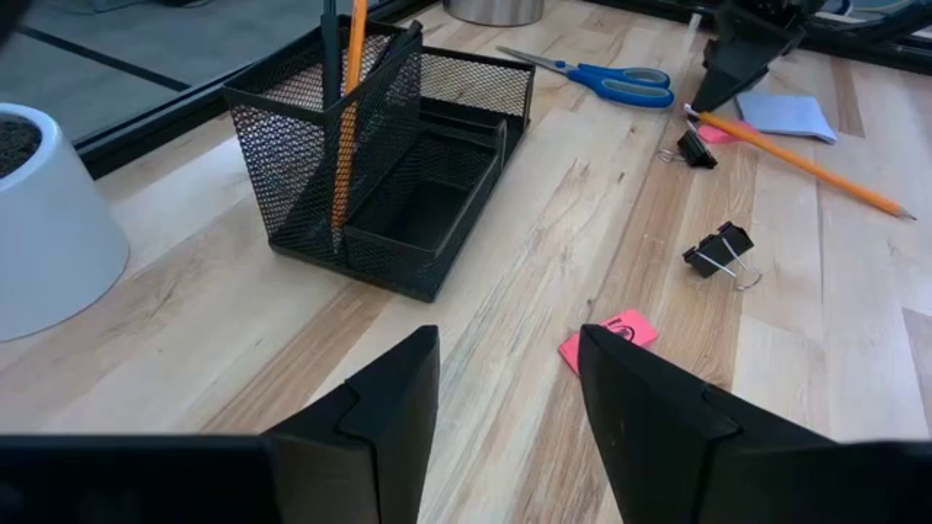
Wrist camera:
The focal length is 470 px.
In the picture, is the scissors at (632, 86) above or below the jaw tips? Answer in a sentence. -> In the picture, the scissors at (632, 86) is above the jaw tips.
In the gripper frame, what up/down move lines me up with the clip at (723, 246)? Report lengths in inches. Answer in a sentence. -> For the arm to point straight at the clip at (723, 246), its up/down shift in the tool frame is 1.0 in down.
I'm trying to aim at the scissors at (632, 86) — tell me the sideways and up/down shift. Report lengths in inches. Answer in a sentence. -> The sideways and vertical offset from the gripper's axis to the scissors at (632, 86) is 5.5 in right and 2.5 in up.
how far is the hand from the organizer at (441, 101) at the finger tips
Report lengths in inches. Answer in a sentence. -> From the fingertips, the distance to the organizer at (441, 101) comes to 13.0 in.
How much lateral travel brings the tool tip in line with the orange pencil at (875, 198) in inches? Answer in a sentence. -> The side-to-side move that centers the gripper on the orange pencil at (875, 198) is 11.6 in right.
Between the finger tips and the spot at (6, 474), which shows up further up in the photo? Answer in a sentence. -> The finger tips are further up in the photo.
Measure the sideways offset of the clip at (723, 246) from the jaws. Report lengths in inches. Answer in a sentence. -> The TCP must translate sideways to align with the clip at (723, 246), by 5.3 in right.
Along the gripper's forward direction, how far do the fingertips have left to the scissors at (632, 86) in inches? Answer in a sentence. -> In the pointing direction, the distance still to close between the jaws and the scissors at (632, 86) is 14.6 in.
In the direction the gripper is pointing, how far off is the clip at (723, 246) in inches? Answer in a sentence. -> For the fingertips to be even with the clip at (723, 246), the arm must advance 6.4 in.
